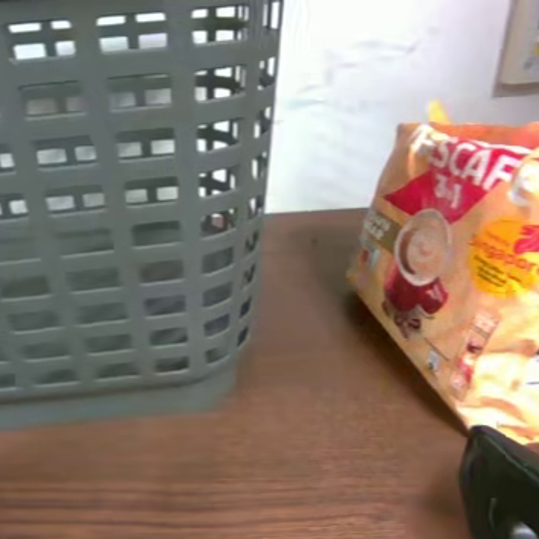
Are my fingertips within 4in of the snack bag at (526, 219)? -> Nope
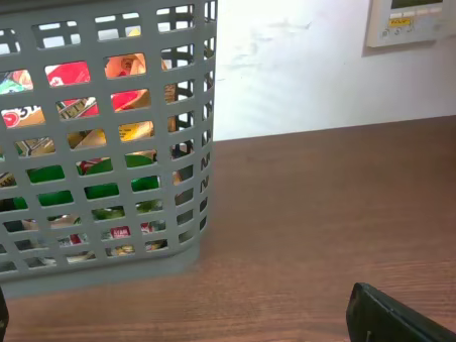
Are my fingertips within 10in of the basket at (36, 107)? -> Yep
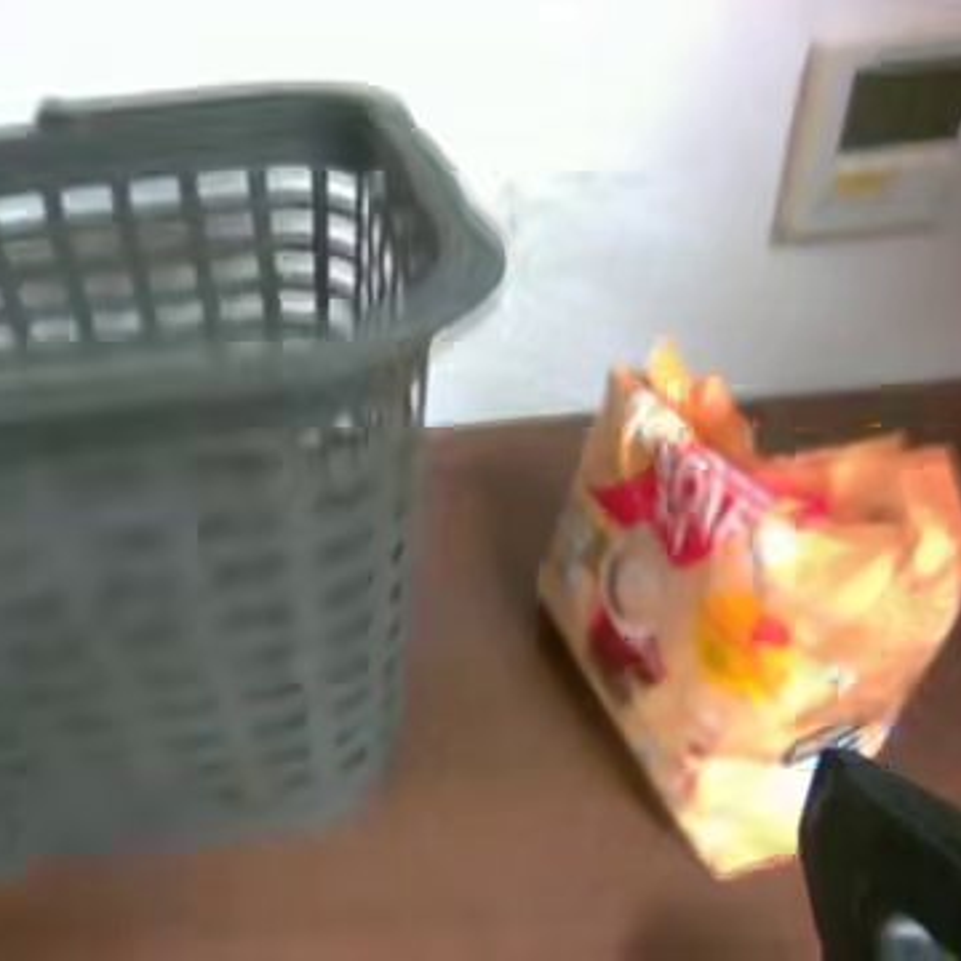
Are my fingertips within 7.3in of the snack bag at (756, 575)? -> Nope
